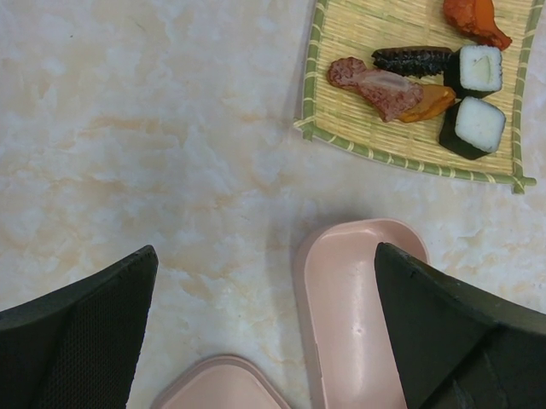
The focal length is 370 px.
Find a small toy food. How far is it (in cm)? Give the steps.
Position in the image: (388, 91)
Edge pixels: (329, 69), (411, 107)
Apparent size = √((411 - 329)² + (107 - 69)²) = 90 px
True size ≈ 7.5 cm
Distance from the camera = focal length · true size / apparent size = 370 · 7.5 / 90 = 30.8 cm
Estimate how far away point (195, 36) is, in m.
0.30
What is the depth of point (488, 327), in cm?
7.4
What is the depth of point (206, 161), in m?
0.30
